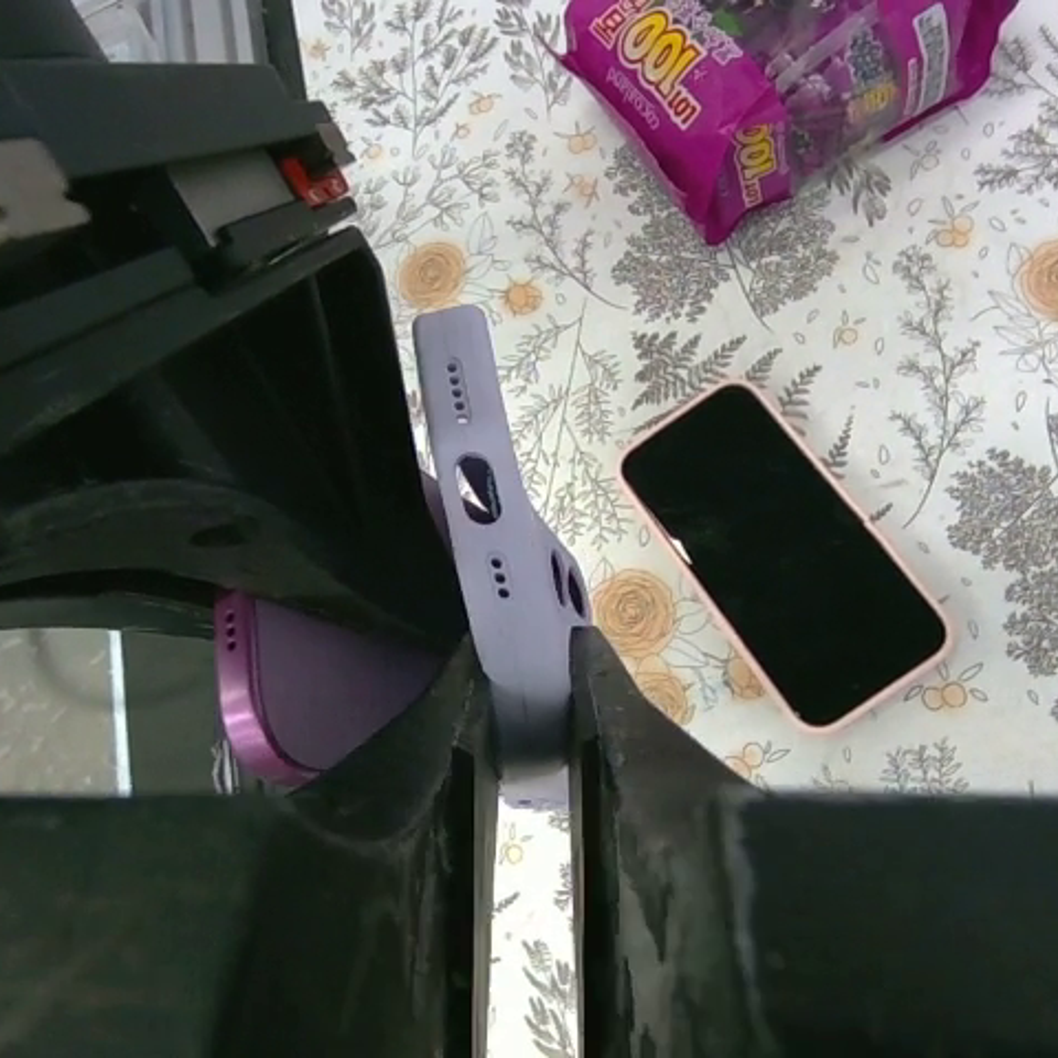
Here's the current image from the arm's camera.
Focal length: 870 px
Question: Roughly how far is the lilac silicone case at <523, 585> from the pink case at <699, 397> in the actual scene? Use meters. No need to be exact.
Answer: 0.29 m

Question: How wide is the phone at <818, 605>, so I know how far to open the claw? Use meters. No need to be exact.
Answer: 0.07 m

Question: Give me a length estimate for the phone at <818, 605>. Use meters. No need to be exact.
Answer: 0.15 m

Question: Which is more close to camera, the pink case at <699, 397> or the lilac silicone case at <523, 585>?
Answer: the lilac silicone case

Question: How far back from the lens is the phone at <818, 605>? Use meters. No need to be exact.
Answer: 0.35 m

